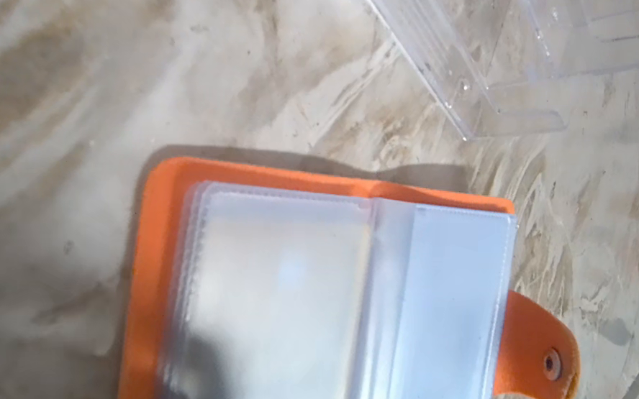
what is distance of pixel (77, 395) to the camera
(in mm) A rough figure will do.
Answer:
About 84mm
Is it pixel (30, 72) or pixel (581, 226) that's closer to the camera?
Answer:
Pixel (30, 72)
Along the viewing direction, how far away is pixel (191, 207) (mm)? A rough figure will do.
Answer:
About 90mm
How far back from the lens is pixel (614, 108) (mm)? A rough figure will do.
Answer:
About 366mm
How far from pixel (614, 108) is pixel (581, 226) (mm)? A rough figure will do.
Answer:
About 87mm
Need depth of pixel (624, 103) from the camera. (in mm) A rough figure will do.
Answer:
About 388mm
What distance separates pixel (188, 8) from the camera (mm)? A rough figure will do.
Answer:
About 90mm
